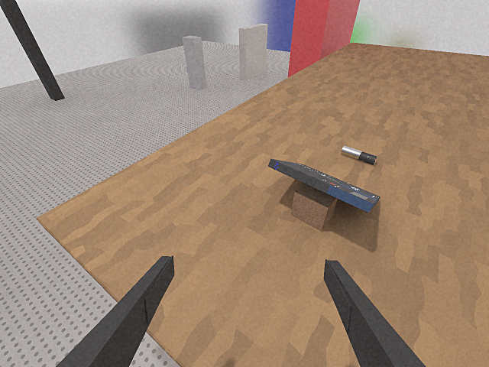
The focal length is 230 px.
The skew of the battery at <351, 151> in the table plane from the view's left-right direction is 39 degrees.
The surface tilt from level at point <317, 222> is 90 degrees.
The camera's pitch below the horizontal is 40 degrees.
